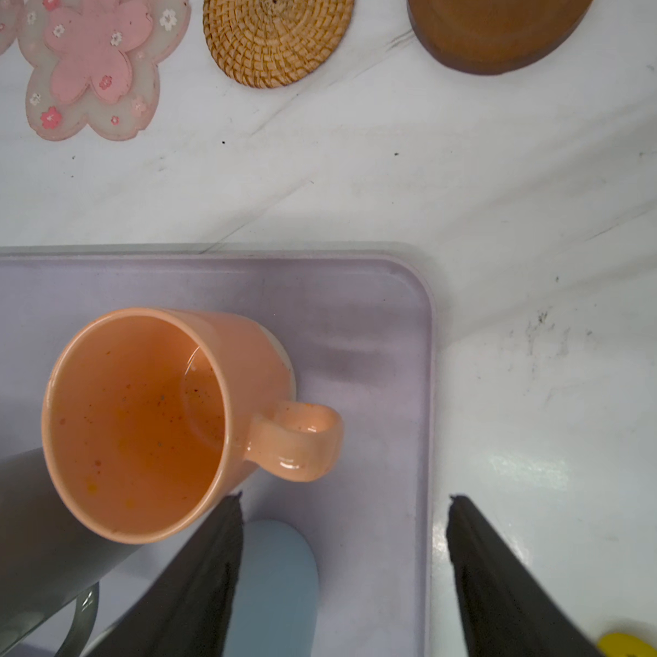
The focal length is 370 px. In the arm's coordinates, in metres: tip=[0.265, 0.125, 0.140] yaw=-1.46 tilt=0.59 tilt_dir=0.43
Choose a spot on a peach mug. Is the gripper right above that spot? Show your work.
Peach mug: pixel (172, 409)
Where the gripper would land: (391, 427)
Offset right in the image ~ -0.132 m
Offset up in the image ~ 0.008 m
Image right, in the arm's axes = (cos(yaw), sin(yaw)) = (cos(-1.46), sin(-1.46)) = (0.111, -0.994)
Image up, in the arm's axes = (-sin(yaw), cos(yaw)) = (0.994, 0.111)
Move = offset right * image right + offset up * image up = -0.132 * (0.111, -0.994) + 0.008 * (0.994, 0.111) = (-0.007, 0.132) m
Target = tip + move = (0.265, 0.125) + (-0.007, 0.132) = (0.258, 0.257) m
Length of the move = sqrt((-0.007)**2 + 0.132**2) = 0.132 m
Lined up (within 0.02 m)? 0.132 >= 0.02, so no
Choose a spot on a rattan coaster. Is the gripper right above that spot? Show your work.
Rattan coaster: pixel (270, 39)
Where the gripper would land: (391, 427)
Offset right in the image ~ -0.077 m
Offset up in the image ~ 0.235 m
Image right, in the arm's axes = (cos(yaw), sin(yaw)) = (cos(-1.46), sin(-1.46)) = (0.111, -0.994)
Image up, in the arm's axes = (-sin(yaw), cos(yaw)) = (0.994, 0.111)
Move = offset right * image right + offset up * image up = -0.077 * (0.111, -0.994) + 0.235 * (0.994, 0.111) = (0.225, 0.103) m
Target = tip + move = (0.265, 0.125) + (0.225, 0.103) = (0.490, 0.228) m
Length of the move = sqrt(0.225**2 + 0.103**2) = 0.247 m
Lined up (within 0.02 m)? 0.247 >= 0.02, so no
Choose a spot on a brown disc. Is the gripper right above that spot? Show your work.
Brown disc: pixel (485, 37)
Where the gripper would land: (391, 427)
Offset right in the image ~ 0.058 m
Offset up in the image ~ 0.211 m
Image right, in the arm's axes = (cos(yaw), sin(yaw)) = (cos(-1.46), sin(-1.46)) = (0.111, -0.994)
Image up, in the arm's axes = (-sin(yaw), cos(yaw)) = (0.994, 0.111)
Move = offset right * image right + offset up * image up = 0.058 * (0.111, -0.994) + 0.211 * (0.994, 0.111) = (0.216, -0.034) m
Target = tip + move = (0.265, 0.125) + (0.216, -0.034) = (0.481, 0.091) m
Length of the move = sqrt(0.216**2 + (-0.034)**2) = 0.219 m
Lined up (within 0.02 m)? 0.219 >= 0.02, so no
